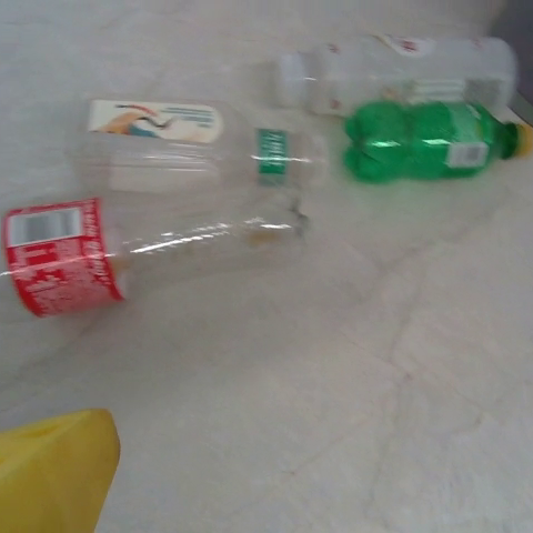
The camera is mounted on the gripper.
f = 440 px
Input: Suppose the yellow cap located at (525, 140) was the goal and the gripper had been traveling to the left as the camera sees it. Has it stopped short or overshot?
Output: Overshot.
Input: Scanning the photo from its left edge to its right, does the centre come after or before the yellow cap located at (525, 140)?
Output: Before.
